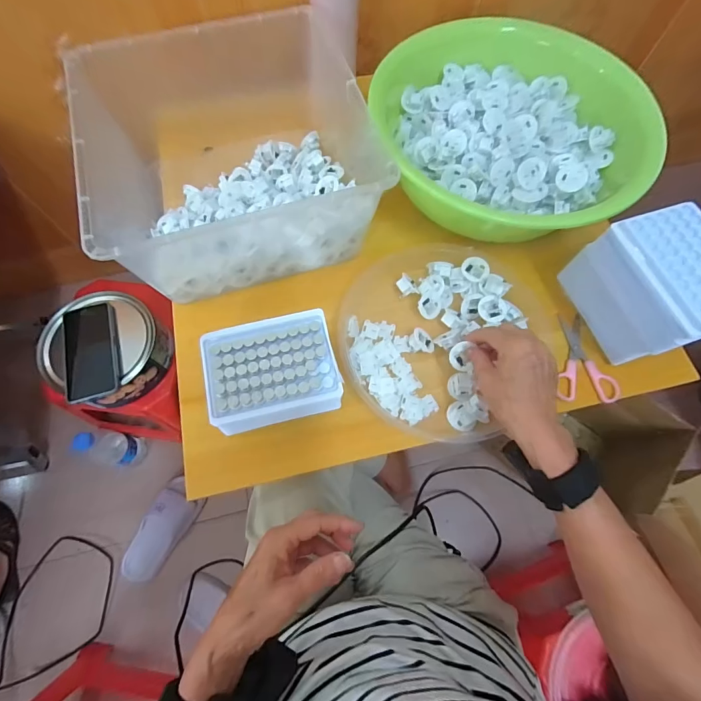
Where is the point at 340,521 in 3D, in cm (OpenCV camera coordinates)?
(-0.9, 15.2, 34.2)

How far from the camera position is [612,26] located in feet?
2.390

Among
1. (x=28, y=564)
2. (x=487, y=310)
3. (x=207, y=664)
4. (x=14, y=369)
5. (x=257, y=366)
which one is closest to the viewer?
(x=207, y=664)

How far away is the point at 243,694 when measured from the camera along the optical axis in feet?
0.979

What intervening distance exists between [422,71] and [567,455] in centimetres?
54.6

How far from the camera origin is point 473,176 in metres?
0.460

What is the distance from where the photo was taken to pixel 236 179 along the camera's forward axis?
510 millimetres

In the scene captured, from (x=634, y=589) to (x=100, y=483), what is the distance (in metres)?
0.970

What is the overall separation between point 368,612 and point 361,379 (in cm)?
23.3

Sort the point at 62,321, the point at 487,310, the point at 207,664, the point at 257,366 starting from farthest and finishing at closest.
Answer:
the point at 62,321 > the point at 487,310 > the point at 257,366 > the point at 207,664

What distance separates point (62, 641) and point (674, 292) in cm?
115.9

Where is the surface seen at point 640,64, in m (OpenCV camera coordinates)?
(0.613, -0.606, 0.829)

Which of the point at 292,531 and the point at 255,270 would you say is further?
the point at 255,270

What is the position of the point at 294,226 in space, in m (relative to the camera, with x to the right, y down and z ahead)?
(-0.062, -0.137, 0.420)

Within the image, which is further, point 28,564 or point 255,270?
point 28,564

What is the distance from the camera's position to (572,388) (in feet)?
1.458

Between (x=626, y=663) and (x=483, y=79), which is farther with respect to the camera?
(x=483, y=79)

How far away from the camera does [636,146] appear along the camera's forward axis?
470 mm

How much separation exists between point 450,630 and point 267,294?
1.423 ft

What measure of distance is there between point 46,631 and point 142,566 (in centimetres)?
21.7

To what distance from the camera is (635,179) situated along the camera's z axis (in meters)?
0.450

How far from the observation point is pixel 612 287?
40.7cm

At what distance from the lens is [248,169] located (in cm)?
51.8
